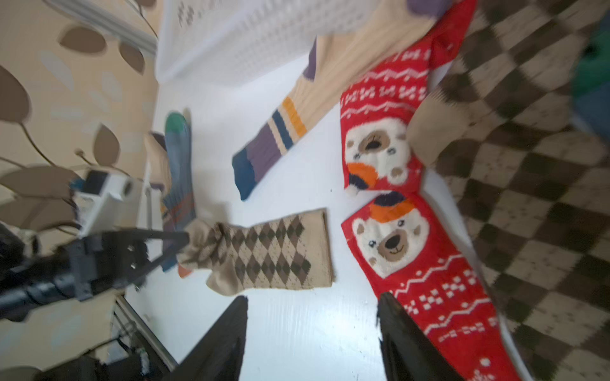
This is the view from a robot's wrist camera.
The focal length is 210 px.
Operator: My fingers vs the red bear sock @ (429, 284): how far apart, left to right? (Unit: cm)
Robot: Right 8.9 cm
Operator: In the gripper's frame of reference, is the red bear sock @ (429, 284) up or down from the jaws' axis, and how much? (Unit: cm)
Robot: Down 4.2 cm
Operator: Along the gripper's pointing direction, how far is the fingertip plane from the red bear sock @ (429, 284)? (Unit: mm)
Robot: 50 mm
